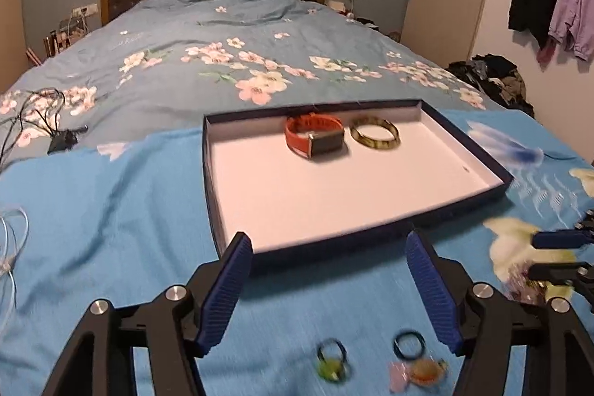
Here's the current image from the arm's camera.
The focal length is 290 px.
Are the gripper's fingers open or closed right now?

They are open.

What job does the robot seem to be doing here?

It seems to be sorting small accessories into or out of a shallow box on a bed.

How wide do my fingers need to spread to hold the orange watch at pixel (314, 137)?

about 6.4 centimeters

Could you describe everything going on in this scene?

A shallow white box with a dark rim sits on a bed covered in blue and grey floral fabric, holding an orange-strapped watch and a gold-coloured bangle. A few small items, including dark rings with colourful bits attached, lie on the blue fabric in front of it. Black gripper fingers with blue pads reach in from the bottom, more gripper parts show at the right edge, and there are cables on the left and clothes in the background.

